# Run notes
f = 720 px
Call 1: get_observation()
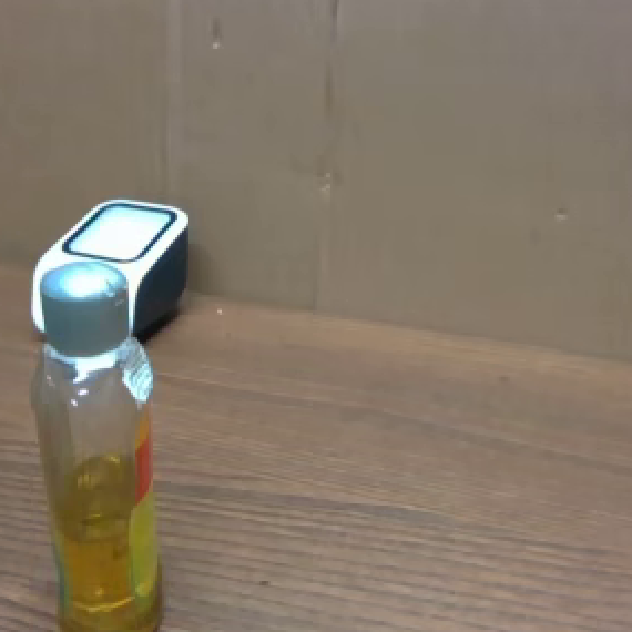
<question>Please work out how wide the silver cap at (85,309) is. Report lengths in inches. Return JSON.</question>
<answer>{"estimate_in": 1.2}</answer>
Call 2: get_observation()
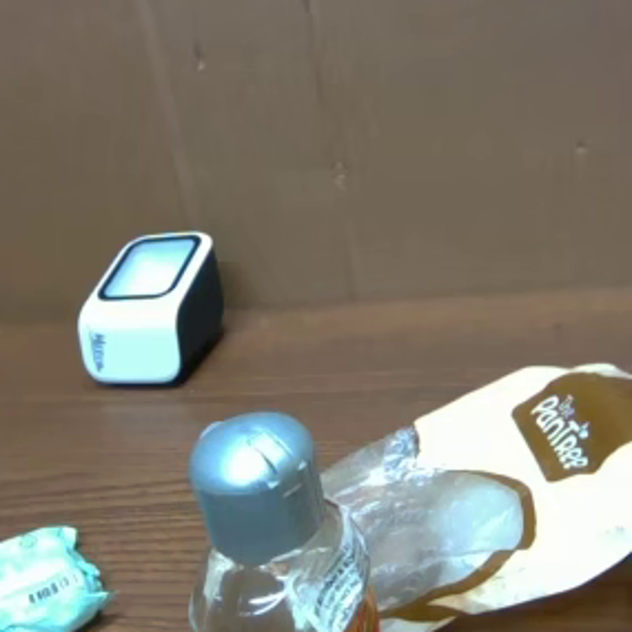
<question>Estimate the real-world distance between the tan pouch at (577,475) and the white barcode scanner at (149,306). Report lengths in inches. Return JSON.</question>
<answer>{"estimate_in": 14.4}</answer>
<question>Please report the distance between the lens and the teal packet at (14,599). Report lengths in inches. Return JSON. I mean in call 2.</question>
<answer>{"estimate_in": 13.5}</answer>
